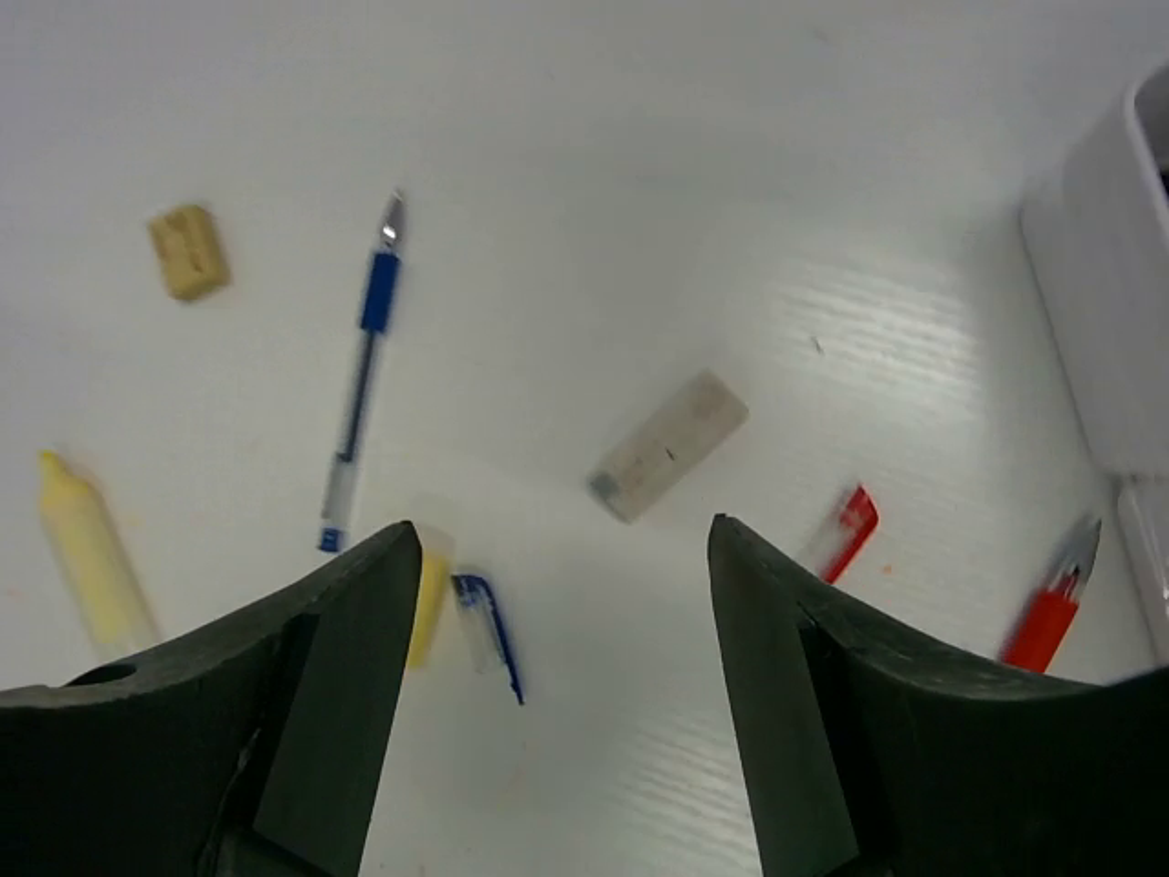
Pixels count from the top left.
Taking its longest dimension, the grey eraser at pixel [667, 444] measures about 2 inches.
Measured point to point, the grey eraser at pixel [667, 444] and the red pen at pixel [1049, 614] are 5 inches apart.
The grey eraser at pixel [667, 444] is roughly 1 inch across.
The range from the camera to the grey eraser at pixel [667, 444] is 9 inches.
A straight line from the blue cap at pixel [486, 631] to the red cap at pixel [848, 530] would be 5 inches long.
